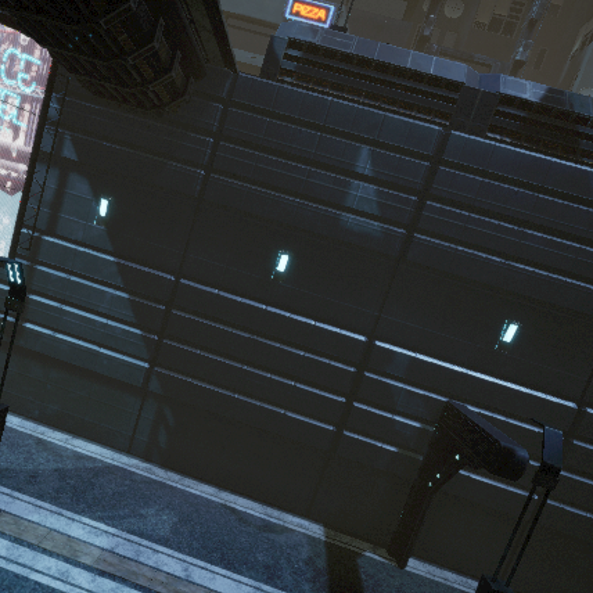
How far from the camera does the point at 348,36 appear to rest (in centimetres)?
1383

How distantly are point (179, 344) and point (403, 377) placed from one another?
21.9 feet

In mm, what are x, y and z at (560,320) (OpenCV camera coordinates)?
(7177, 757, 13277)

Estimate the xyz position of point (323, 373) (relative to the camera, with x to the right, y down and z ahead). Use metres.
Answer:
(0.73, 2.31, 13.08)

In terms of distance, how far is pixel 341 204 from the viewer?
13.0m

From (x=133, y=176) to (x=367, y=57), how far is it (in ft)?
24.3

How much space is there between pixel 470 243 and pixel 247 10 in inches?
665

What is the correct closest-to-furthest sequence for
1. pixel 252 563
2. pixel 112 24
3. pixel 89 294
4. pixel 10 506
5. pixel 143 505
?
pixel 112 24
pixel 10 506
pixel 252 563
pixel 143 505
pixel 89 294

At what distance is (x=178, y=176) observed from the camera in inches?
509

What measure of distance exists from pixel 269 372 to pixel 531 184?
8.72 meters

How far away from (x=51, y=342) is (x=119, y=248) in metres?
3.69

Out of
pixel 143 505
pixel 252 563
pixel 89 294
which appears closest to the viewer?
pixel 252 563

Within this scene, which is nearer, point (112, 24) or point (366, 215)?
point (112, 24)

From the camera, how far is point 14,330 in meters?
8.35

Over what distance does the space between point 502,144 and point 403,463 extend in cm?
918

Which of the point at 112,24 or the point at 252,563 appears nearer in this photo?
the point at 112,24

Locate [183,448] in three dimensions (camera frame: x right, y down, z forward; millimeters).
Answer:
(-3598, 4828, 13338)

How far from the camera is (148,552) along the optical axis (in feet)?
30.6

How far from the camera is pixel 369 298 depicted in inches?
521

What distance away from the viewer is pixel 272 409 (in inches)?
516

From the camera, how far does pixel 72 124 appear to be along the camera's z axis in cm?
1287

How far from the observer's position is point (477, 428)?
35.5 feet

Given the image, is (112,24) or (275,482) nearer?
(112,24)
